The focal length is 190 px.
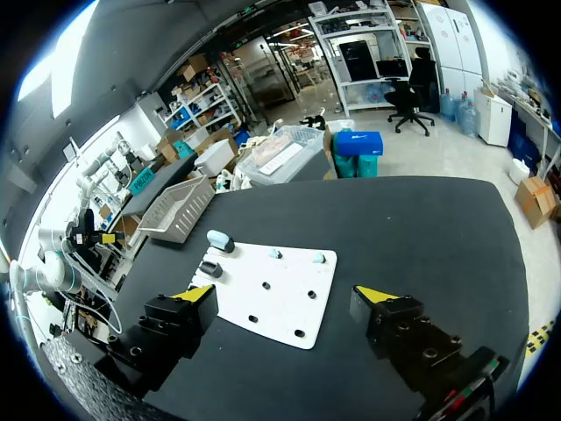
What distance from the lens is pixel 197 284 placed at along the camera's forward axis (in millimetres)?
357

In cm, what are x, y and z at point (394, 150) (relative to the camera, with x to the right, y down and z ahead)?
(112.3, -71.6, 156.0)

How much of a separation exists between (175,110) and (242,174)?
4.100m

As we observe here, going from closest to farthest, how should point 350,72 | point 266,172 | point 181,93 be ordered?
point 266,172
point 350,72
point 181,93

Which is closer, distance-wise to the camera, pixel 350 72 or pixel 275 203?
pixel 275 203

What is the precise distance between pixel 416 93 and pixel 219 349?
2829 mm

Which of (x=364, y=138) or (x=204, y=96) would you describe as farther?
(x=204, y=96)

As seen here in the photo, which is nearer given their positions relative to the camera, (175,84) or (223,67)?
(223,67)

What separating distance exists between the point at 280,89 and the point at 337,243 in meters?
5.659

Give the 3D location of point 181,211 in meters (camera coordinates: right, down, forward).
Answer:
(-0.308, -0.025, 0.497)

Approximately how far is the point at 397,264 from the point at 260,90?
19.272 feet

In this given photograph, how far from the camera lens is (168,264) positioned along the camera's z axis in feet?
1.530

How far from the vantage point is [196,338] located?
68 mm

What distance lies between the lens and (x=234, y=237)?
0.424 metres

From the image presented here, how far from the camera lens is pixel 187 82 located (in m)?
2.793

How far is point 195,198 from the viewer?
0.545m

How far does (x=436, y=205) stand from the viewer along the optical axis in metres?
0.260

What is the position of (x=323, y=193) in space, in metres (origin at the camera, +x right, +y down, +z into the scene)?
(0.086, -0.060, 0.403)

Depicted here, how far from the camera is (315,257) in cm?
28.8

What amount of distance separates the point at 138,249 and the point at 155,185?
174.3cm

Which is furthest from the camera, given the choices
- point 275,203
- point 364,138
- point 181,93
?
point 181,93

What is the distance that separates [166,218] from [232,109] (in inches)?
121.55

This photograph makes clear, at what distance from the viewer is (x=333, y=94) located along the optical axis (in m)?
3.346
